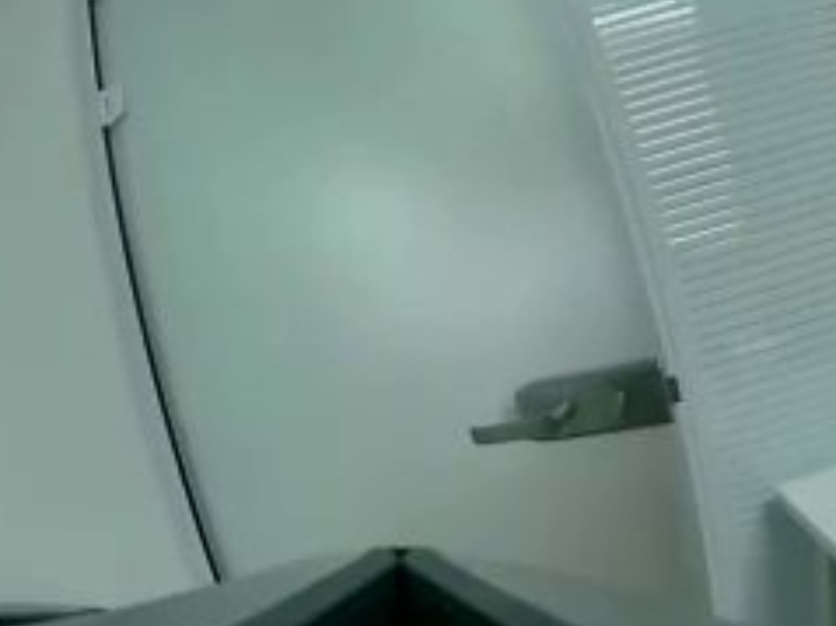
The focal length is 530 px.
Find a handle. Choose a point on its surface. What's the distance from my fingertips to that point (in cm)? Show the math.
Where the fingertips would meet: at (366, 544), depth ≈ 10.7 cm
Handle: at (578, 407), depth ≈ 75.9 cm
Ahead = object depth − fingertip depth = 75.9 − 10.7 = 65.2 cm
Right of the fingertips ≈ 27.6 cm
Down from the fingertips ≈ 11.4 cm
Distance = √(ahead² + right² + down²) = √(65.2² + 27.6² + 11.4²) = 71.7 cm
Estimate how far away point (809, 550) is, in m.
0.66
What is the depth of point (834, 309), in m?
0.66
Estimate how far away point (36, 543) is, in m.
0.78
